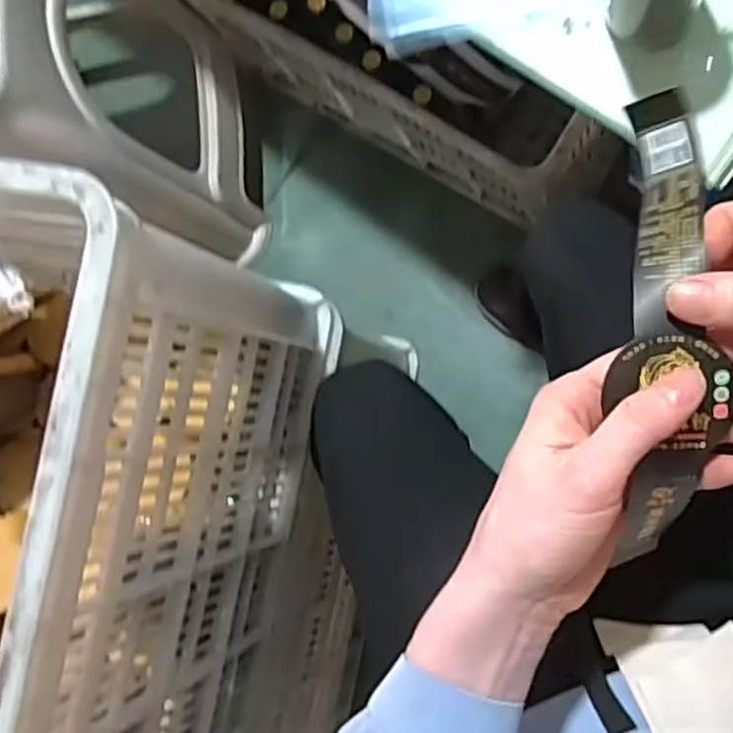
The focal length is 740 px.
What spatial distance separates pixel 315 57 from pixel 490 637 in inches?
30.30

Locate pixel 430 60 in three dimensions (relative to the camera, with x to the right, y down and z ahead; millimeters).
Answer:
(82, -371, 891)

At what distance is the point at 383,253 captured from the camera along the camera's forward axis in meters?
1.135

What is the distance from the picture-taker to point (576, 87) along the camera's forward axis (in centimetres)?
48.7

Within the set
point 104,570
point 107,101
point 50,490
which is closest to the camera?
point 50,490

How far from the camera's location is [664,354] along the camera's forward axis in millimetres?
301

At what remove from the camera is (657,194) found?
325 millimetres

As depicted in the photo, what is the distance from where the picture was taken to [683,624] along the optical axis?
0.459 m

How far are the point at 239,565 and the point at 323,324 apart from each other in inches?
9.73

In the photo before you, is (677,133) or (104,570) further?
(104,570)

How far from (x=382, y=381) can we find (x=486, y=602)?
0.396 meters

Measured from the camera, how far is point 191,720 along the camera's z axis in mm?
680

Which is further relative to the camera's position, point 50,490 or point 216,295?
point 216,295

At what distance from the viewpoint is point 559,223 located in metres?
0.558

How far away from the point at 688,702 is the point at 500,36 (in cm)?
42.8

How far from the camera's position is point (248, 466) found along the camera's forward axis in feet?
2.264

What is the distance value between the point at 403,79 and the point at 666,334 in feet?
2.278

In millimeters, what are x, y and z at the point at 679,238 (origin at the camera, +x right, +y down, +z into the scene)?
(137, -56, 303)

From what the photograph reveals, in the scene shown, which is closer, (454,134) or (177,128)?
(454,134)

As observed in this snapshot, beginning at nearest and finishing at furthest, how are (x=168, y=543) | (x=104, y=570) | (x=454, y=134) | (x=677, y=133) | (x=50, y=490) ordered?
(x=677, y=133), (x=50, y=490), (x=104, y=570), (x=168, y=543), (x=454, y=134)

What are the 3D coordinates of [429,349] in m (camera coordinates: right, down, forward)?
(0.099, -0.026, 1.095)

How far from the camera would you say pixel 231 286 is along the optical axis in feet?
2.264

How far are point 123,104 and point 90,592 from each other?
3.231ft
